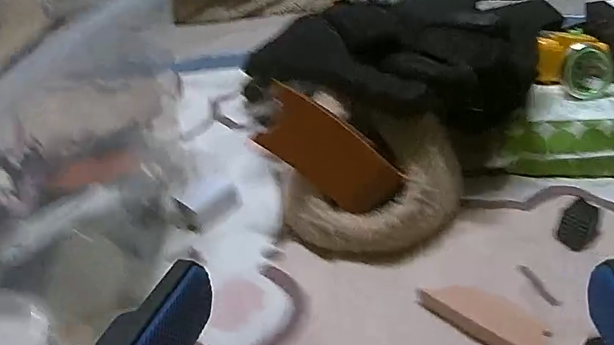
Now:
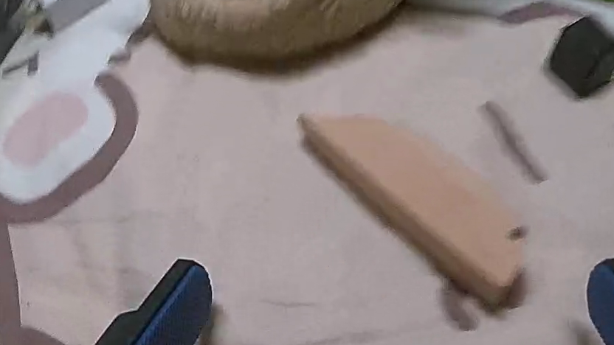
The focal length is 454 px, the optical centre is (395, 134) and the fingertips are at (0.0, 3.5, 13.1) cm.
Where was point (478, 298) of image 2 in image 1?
out of view
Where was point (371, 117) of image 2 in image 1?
[460, 285]
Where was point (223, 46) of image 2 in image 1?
[357, 249]
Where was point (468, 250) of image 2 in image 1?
out of view
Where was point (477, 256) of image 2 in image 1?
out of view
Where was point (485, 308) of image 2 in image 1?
out of view
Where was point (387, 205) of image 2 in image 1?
[475, 330]
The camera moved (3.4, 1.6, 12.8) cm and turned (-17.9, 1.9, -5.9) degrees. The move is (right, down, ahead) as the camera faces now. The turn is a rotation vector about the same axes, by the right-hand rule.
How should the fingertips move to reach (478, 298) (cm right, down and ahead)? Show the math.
In image 1: out of view, so can't triangulate
Depth ≈ 12.6 cm
Right of the camera ≈ 2.5 cm
Down from the camera ≈ 4.8 cm
From the fingertips = (right, down, depth) - fingertips = (2.5, 4.8, 12.6) - (0.0, 3.5, 13.1) = (2.5, 1.3, -0.5) cm
Between the fingers? maybe
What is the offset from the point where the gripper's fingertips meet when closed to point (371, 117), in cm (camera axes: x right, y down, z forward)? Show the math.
In image 1: (460, 285)
Lens distortion: small
Without the rotation = (460, 285) rotated by (17.9, -1.9, 5.9) degrees = (434, 143)
Parallax in x = 434 - 371 = 63 px
Pixels from centre = 434 - 395 = 39 px
Depth = (focal length × move right - pixels from centre × move ahead) / parallax = (454 × 3.4 - 39 × 12.8) / 63 = (1543.6 - 499.2) / 63 = 1044.4 / 63 = 16.6 cm
Right of the camera = (x - centre x) × depth / focal length = (371 - 395) × 16.6 / 454 = -0.9 cm
Down from the camera = (y - centre y) × depth / focal length = (117 - 134) × 16.6 / 454 = -0.6 cm
From the fingertips = (right, down, depth) - fingertips = (-0.9, -0.6, 16.6) - (0.0, 3.5, 13.1) = (-0.9, -4.1, 3.5) cm
Between the fingers? no
